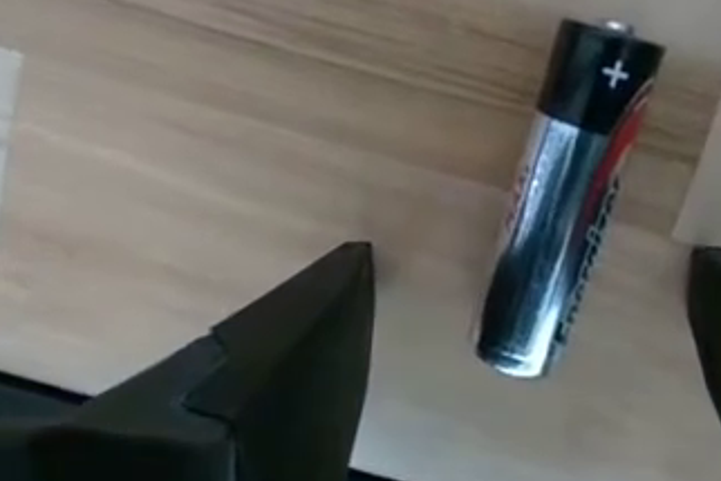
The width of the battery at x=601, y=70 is 1.3 centimetres.
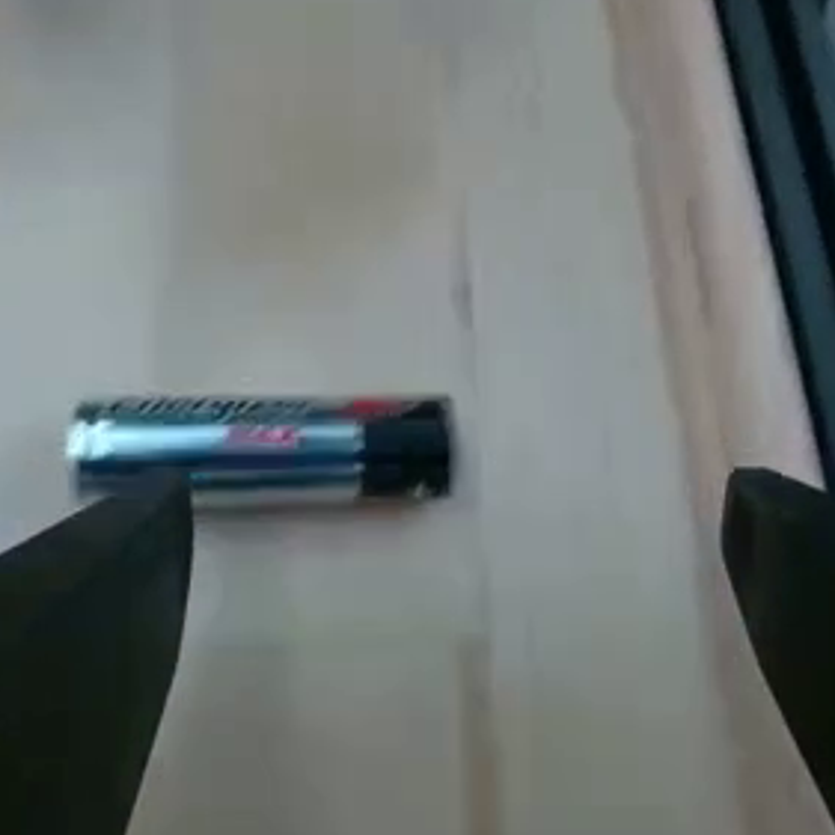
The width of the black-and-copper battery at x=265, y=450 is 1.4 centimetres.
